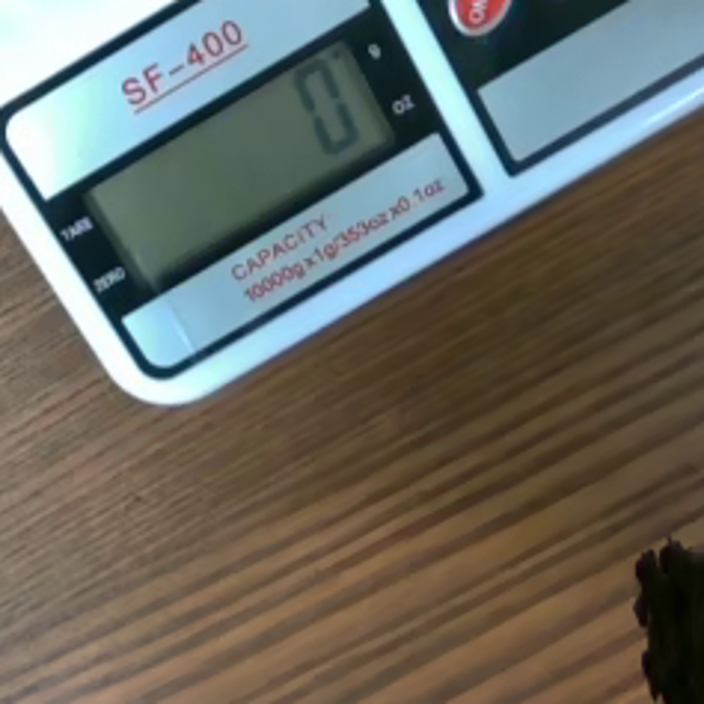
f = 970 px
**Could a parallel gripper set to 4 cm close around the display? Return a boolean.**
True

**The display length? Tell me briefly.**
Looks like 5.0 cm.

